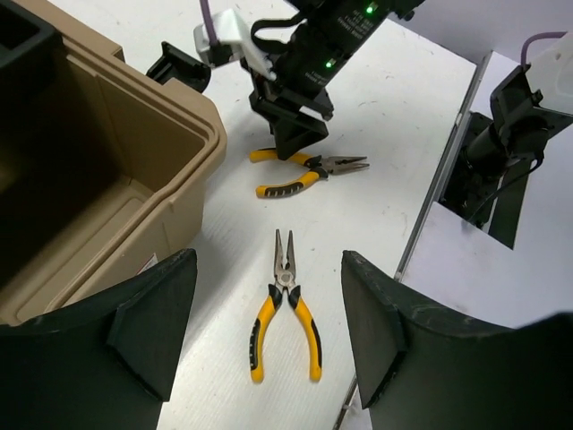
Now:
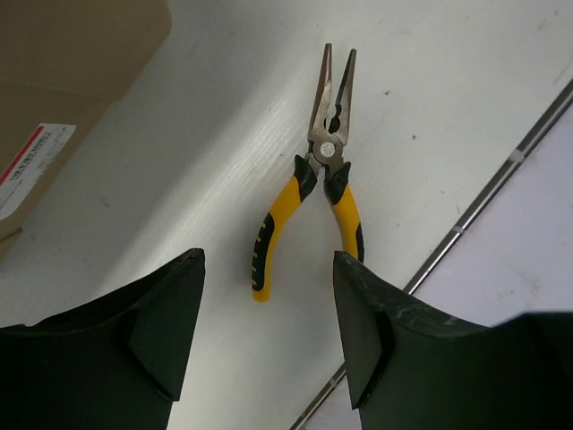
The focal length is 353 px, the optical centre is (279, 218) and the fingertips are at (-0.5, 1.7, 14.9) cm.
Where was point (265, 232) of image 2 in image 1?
[256, 329]
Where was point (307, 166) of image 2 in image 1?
[276, 288]
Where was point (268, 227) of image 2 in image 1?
[257, 325]
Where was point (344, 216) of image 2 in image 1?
[302, 316]
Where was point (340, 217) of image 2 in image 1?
[300, 317]
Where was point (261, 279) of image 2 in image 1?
[256, 360]
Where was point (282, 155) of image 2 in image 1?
[260, 286]
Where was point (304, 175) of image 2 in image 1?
[275, 293]
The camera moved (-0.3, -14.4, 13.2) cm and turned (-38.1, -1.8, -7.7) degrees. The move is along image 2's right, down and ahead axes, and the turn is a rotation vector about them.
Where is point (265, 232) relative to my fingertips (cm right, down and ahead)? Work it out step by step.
Same point in image 1: (256, 329)
Lens distortion: small
Without the rotation = (256, 329) rotated by (38.1, 1.8, 7.7) degrees = (269, 82)
Parallax in y = 82 - 232 = -150 px
Pixels from centre = 82 - 218 = -136 px
Depth = (focal length × move down - pixels from centre × move ahead) / parallax = (353 × (-14.4) - (-136) × 13.2) / (-150) = (-5083.2 - (-1795.2)) / (-150) = -3288 / (-150) = 21.9 cm
Right of the camera = (x - centre x) × depth / focal length = (265 - 279) × 21.9 / 353 = -0.9 cm
Down from the camera = (y - centre y) × depth / focal length = (232 - 218) × 21.9 / 353 = 0.9 cm
Offset = (right, down, depth) - fingertips = (-0.9, 0.9, 21.9) - (-0.5, 1.7, 14.9) = (-0.4, -0.8, 7.0) cm
If I closed now, would that point be between the fingertips? no
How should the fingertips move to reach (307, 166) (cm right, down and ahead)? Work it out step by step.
Same point in image 1: (276, 288)
Lens distortion: small
Without the rotation = (276, 288) rotated by (38.1, 1.8, 7.7) degrees = (295, 39)
Parallax in y = 39 - 166 = -127 px
Pixels from centre = 39 - 218 = -179 px
Depth = (focal length × move down - pixels from centre × move ahead) / parallax = (353 × (-14.4) - (-179) × 13.2) / (-127) = (-5083.2 - (-2362.8)) / (-127) = -2720.4 / (-127) = 21.4 cm
Right of the camera = (x - centre x) × depth / focal length = (307 - 279) × 21.4 / 353 = 1.7 cm
Down from the camera = (y - centre y) × depth / focal length = (166 - 218) × 21.4 / 353 = -3.2 cm
Offset = (right, down, depth) - fingertips = (1.7, -3.2, 21.4) - (-0.5, 1.7, 14.9) = (2.2, -4.9, 6.5) cm
If I closed now, would that point be between the fingertips? no
